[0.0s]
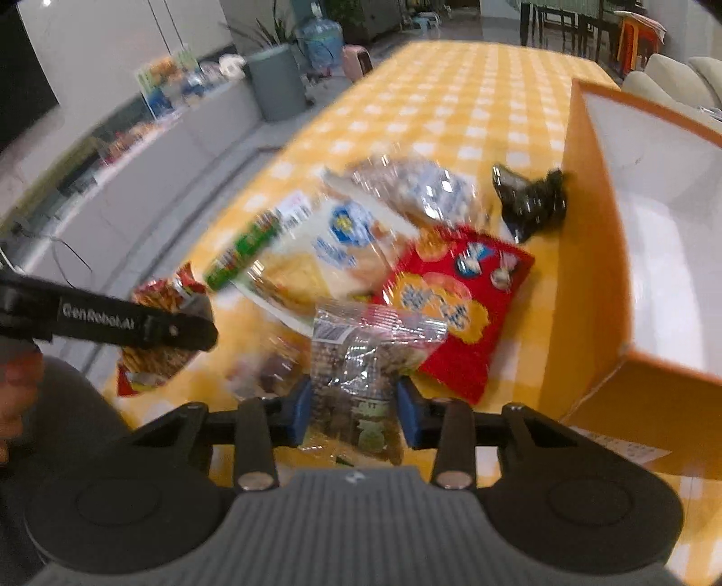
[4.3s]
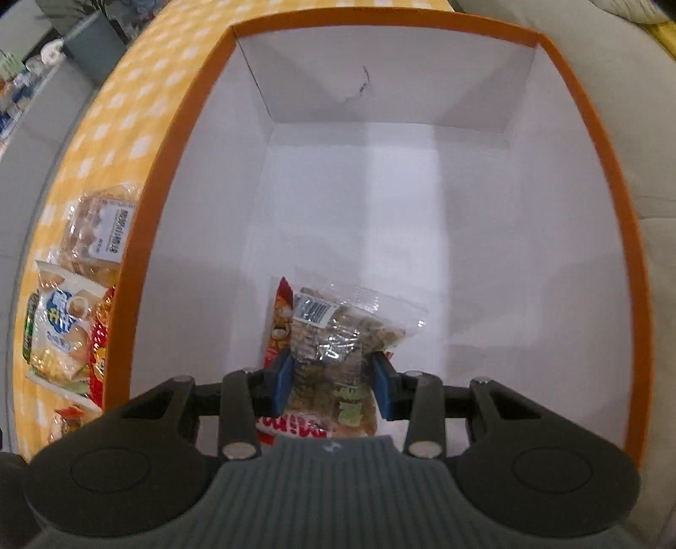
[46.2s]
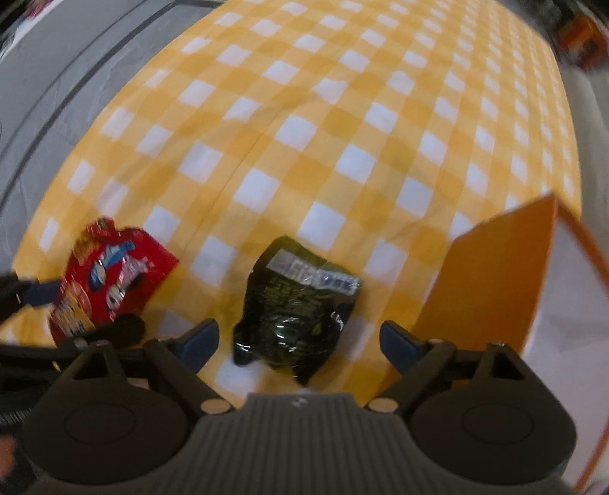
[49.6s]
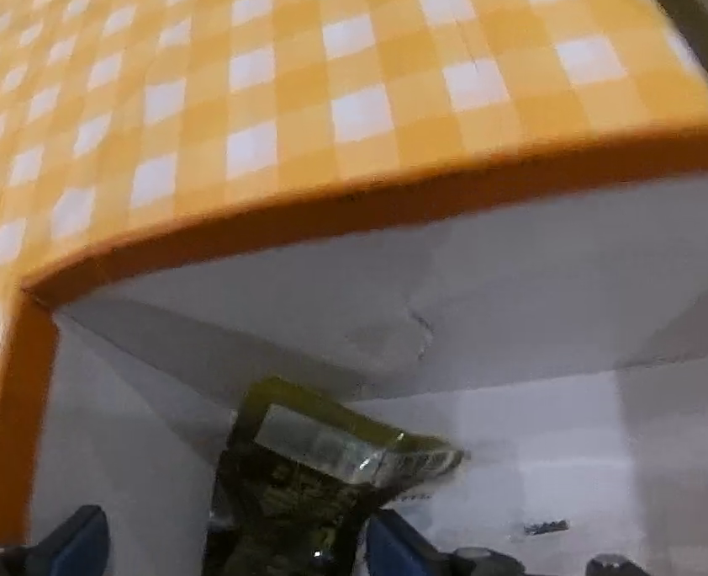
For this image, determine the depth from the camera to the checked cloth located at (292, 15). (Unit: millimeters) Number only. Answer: 340
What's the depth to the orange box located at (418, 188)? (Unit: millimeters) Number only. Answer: 118
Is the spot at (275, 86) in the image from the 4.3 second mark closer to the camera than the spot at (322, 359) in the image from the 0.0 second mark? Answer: No.
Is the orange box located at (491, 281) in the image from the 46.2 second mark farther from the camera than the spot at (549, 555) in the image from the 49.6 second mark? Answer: No.
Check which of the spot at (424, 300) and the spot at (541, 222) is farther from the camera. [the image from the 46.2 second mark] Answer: spot at (424, 300)
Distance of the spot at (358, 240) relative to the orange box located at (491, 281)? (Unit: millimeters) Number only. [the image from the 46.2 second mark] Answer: 101
